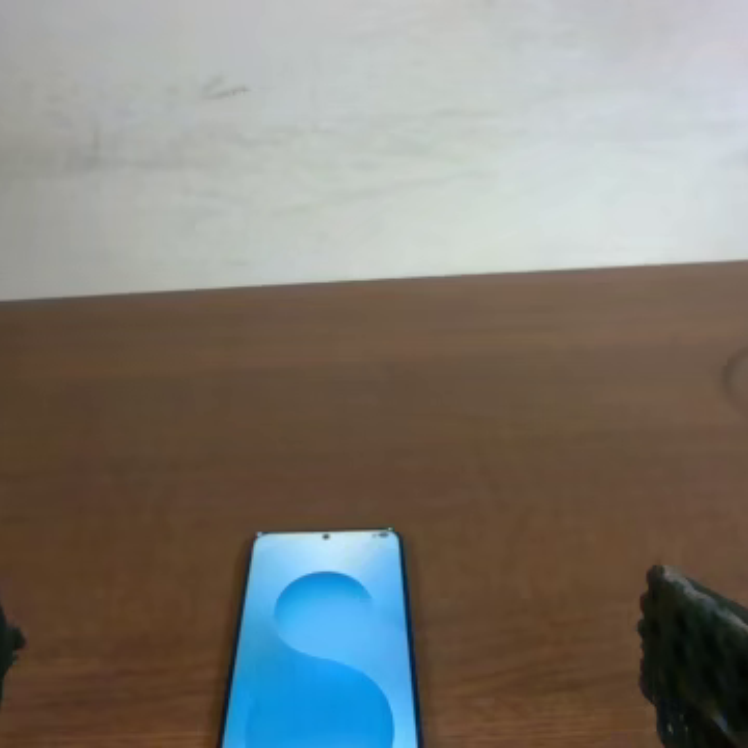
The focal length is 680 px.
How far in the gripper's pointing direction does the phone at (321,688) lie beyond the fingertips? 12 centimeters along the approach axis.
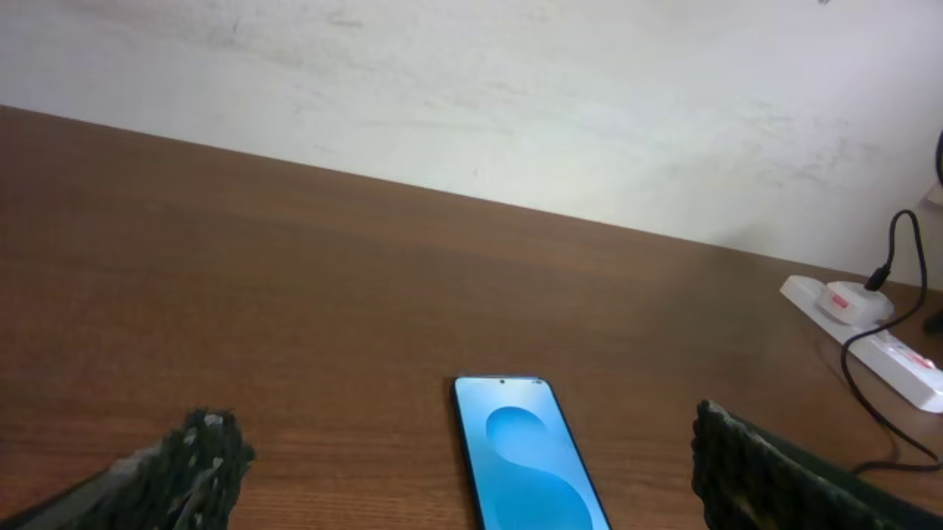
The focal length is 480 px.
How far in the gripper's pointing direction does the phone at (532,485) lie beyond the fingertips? 12 centimeters along the approach axis.
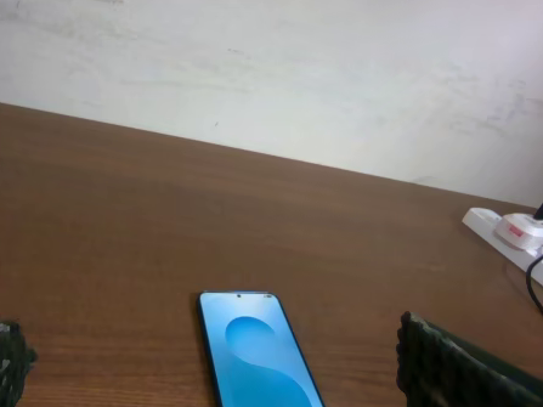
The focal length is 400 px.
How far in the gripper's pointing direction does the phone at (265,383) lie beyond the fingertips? 12 centimeters along the approach axis.
